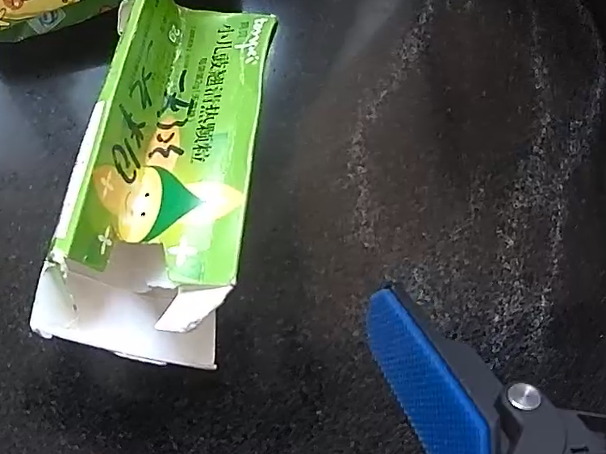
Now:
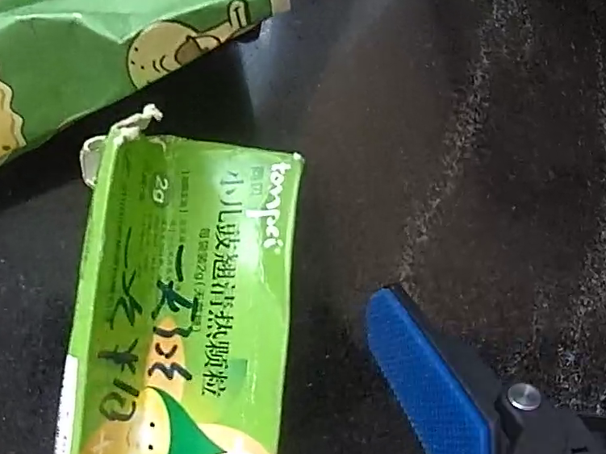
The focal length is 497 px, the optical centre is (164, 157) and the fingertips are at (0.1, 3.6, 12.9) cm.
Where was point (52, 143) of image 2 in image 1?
[93, 20]
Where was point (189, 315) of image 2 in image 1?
[186, 111]
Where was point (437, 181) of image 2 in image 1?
[384, 78]
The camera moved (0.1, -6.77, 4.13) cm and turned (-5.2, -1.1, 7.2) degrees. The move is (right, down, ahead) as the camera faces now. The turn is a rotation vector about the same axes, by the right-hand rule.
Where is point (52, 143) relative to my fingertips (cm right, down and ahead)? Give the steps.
In image 1: (93, 20)
Lens distortion: small
With the camera's turn undone = (93, 20) rotated by (5.2, 1.1, -7.2) degrees = (81, -20)
Parallax in y = -20 − 143 = -163 px
Pixels from centre = -20 − 157 = -177 px
Depth = (focal length × move down − pixels from centre × move ahead) / parallax = (497 × (-6.77) − (-177) × 4.13) / (-163) = (-3364.69 − (-731.01)) / (-163) = -2633.68 / (-163) = 16.2 cm
Right of the camera = (x − centre x) × depth / focal length = (52 − 164) × 16.2 / 497 = -3.7 cm
Down from the camera = (y − centre y) × depth / focal length = (143 − 157) × 16.2 / 497 = -0.5 cm
Offset = (right, down, depth) − fingertips = (-3.7, -0.5, 16.2) − (0.1, 3.6, 12.9) = (-3.8, -4.1, 3.3) cm
Between the fingers? no
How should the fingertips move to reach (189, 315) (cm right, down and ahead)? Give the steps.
In image 1: (186, 111)
Lens distortion: small
With the camera's turn undone = (186, 111) rotated by (5.2, 1.1, -7.2) degrees = (187, 62)
Parallax in y = 62 − 315 = -253 px
Pixels from centre = 62 − 157 = -95 px
Depth = (focal length × move down − pixels from centre × move ahead) / parallax = (497 × (-6.77) − (-95) × 4.13) / (-253) = (-3364.69 − (-392.35)) / (-253) = -2972.34 / (-253) = 11.7 cm
Right of the camera ≈ 0.6 cm
Down from the camera ≈ 3.9 cm
Offset = (right, down, depth) − fingertips = (0.6, 3.9, 11.7) − (0.1, 3.6, 12.9) = (0.5, 0.3, -1.2) cm
Between the fingers? yes
